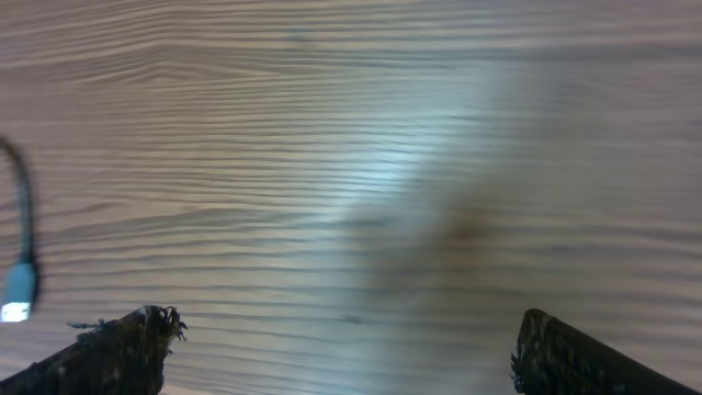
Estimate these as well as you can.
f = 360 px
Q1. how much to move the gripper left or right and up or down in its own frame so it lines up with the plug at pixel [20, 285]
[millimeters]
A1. The gripper should go 242 millimeters left and 97 millimeters down.

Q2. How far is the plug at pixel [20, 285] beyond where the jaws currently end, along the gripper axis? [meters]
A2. Looks like 0.135 meters.

